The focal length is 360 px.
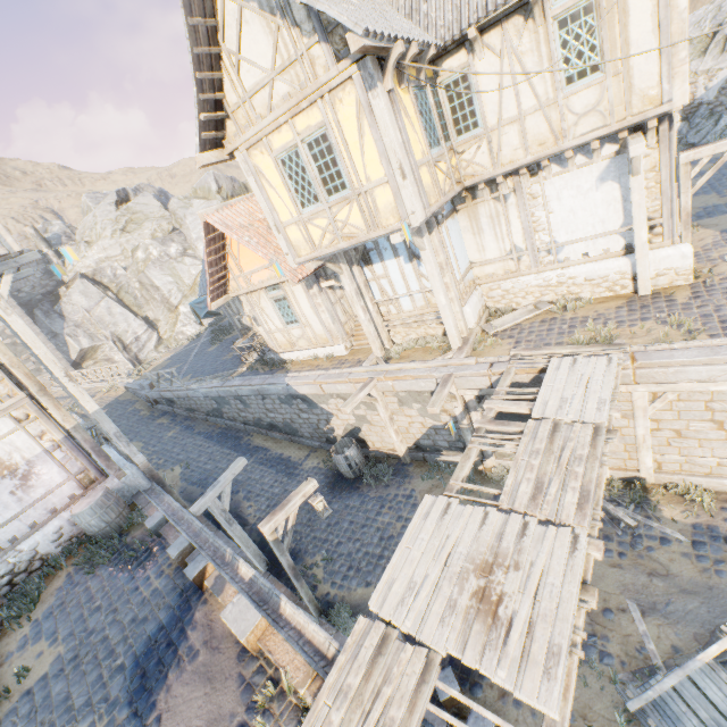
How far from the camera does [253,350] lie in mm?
16781

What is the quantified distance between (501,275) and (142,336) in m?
41.1

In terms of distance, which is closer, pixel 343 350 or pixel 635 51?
pixel 635 51

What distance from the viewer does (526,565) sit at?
4.73 metres

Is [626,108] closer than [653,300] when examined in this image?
Yes

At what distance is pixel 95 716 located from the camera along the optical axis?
18.2ft

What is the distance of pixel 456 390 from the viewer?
9.59 meters

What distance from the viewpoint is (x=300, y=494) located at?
8047 mm

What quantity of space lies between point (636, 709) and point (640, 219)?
30.1 feet

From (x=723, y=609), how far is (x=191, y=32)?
46.6 ft

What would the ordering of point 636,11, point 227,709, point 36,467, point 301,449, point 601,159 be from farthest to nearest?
1. point 301,449
2. point 36,467
3. point 601,159
4. point 636,11
5. point 227,709

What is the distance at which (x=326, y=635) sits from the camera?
514 centimetres

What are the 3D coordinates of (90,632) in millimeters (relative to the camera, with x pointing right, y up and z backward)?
(-5299, -5211, -7051)

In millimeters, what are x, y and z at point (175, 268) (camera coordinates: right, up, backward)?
(-20429, 10307, -39500)

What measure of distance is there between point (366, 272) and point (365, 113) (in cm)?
503

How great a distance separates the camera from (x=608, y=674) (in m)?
6.15

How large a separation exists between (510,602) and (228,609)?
4260 mm

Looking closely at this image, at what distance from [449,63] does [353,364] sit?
8.56 m

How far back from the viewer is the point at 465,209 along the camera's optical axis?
1066 centimetres

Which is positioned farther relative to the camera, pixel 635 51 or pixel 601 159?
pixel 601 159

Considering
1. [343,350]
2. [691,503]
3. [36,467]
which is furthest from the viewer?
[343,350]

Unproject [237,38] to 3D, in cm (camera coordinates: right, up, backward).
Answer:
(-250, 649, -725)

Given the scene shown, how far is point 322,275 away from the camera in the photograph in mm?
13016
